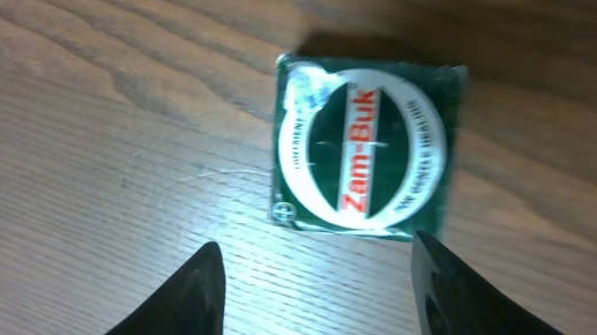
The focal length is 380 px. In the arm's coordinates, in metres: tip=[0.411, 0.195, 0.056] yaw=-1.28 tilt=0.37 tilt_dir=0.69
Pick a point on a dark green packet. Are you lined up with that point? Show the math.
Dark green packet: at (366, 111)
Spot straight below the gripper: (323, 225)
Offset right in the picture ≈ 0.014 m
Offset up in the picture ≈ 0.040 m
Picture right, in the arm's axes = (cos(yaw), sin(yaw)) = (cos(-1.28), sin(-1.28)) = (0.287, -0.958)
Picture up, in the arm's axes = (-sin(yaw), cos(yaw)) = (0.958, 0.287)
Move = offset right · picture right + offset up · picture up = 0.014 · (0.287, -0.958) + 0.040 · (0.958, 0.287) = (0.042, -0.002) m
Goal = tip + move = (0.411, 0.195) + (0.042, -0.002) = (0.453, 0.193) m
Distance to move = √(0.042² + (-0.002)²) = 0.042 m
Lined up (within 0.02 m)? 0.042 ≥ 0.02, so no
